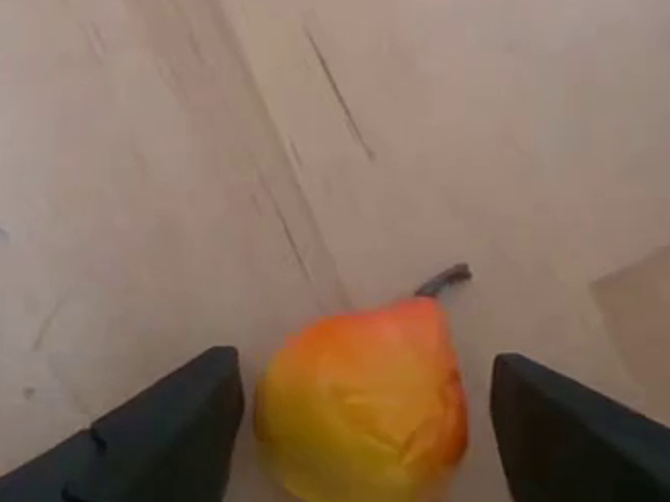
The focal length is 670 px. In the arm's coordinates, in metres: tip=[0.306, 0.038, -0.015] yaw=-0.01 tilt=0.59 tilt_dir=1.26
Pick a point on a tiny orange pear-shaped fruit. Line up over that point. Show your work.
Tiny orange pear-shaped fruit: at (361, 414)
Going straight down, the gripper lands at: (377, 375)
Error right in the picture ≈ -0.009 m
Error up in the picture ≈ -0.006 m
Picture right, in the arm's axes = (cos(yaw), sin(yaw)) = (cos(-0.01), sin(-0.01)) = (1.000, -0.010)
Picture up, in the arm's axes = (-sin(yaw), cos(yaw)) = (0.010, 1.000)
Move = error right × picture right + error up × picture up = -0.009 × (1.000, -0.010) + (-0.006) × (0.010, 1.000) = (-0.009, -0.006) m
New position = tip + move = (0.306, 0.038) + (-0.009, -0.006) = (0.297, 0.032) m
Distance to move = √((-0.009)² + (-0.006)²) = 0.011 m
Lined up to begin with (within 0.02 m)? 0.011 < 0.02, so yes
